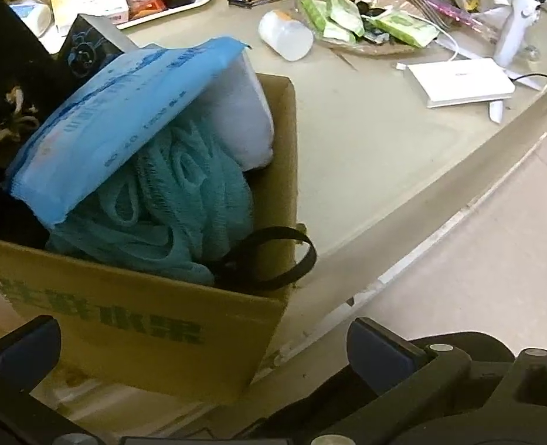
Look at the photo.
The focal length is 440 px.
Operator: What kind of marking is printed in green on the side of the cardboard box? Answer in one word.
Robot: Writing
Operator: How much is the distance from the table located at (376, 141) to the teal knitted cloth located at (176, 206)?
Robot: 372mm
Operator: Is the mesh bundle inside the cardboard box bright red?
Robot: No, it's teal.
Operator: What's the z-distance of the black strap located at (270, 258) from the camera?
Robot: 198mm
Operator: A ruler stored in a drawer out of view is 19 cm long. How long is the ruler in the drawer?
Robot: 19 cm
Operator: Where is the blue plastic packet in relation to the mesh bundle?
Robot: The blue plastic packet is on top of the mesh bundle in the cardboard box.
